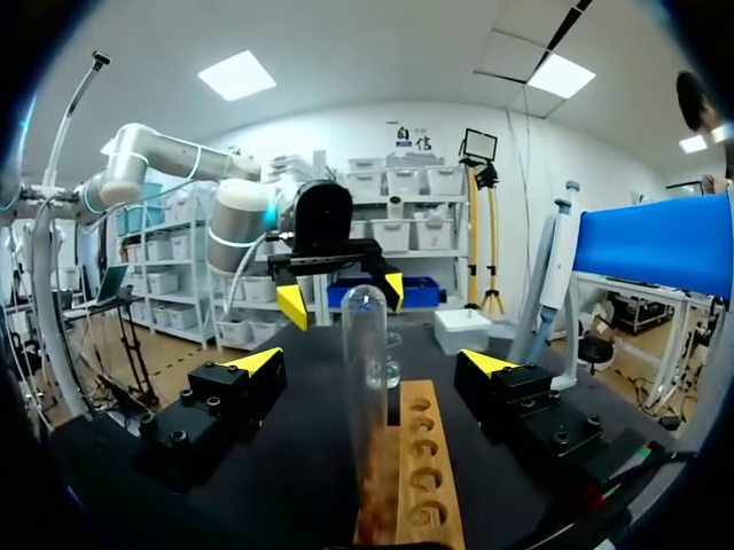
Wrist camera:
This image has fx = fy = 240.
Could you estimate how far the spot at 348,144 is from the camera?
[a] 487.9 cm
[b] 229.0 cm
b
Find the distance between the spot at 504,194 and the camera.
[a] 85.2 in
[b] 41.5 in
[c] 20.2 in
a
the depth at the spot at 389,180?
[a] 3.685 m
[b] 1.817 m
b
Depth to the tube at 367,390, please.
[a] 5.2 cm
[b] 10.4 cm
b
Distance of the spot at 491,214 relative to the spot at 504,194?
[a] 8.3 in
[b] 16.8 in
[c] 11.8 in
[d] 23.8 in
d
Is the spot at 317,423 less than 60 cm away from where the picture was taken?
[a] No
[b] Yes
b
